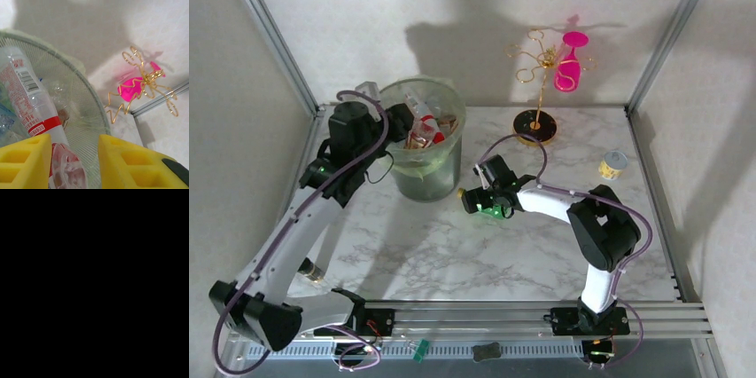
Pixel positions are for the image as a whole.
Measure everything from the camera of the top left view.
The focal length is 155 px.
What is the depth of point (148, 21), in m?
0.46
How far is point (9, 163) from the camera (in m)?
0.06
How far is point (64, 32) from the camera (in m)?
0.46
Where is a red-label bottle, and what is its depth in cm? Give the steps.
Pixel: (27, 98)
Edges: (12, 107), (46, 90)
Span in the image = √((46 - 12)² + (107 - 90)²) = 38 px
Physical span ≈ 5.1 cm
Depth = focal length × physical span / span in the image = 155 × 5.1 / 38 = 20.8 cm
